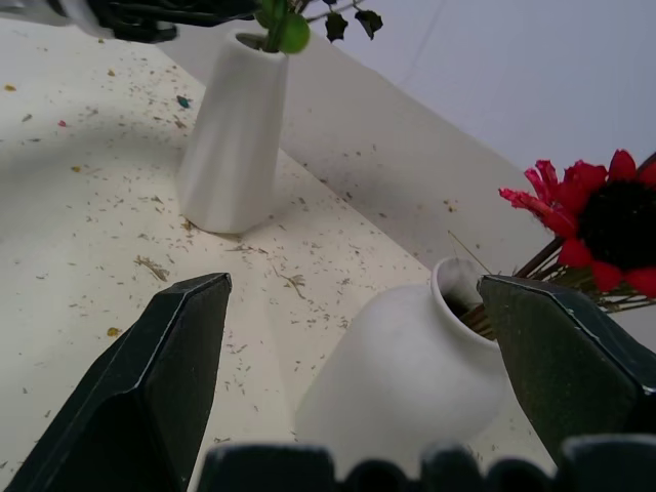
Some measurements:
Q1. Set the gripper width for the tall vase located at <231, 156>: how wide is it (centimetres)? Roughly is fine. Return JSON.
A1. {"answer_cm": 6}

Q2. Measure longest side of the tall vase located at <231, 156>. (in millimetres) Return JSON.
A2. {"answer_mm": 141}

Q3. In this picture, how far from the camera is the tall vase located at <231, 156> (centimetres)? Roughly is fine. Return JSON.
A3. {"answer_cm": 28}

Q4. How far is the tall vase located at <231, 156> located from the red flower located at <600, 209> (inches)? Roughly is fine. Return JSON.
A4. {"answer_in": 9}

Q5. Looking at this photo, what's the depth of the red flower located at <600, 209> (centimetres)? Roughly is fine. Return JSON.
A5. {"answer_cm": 13}

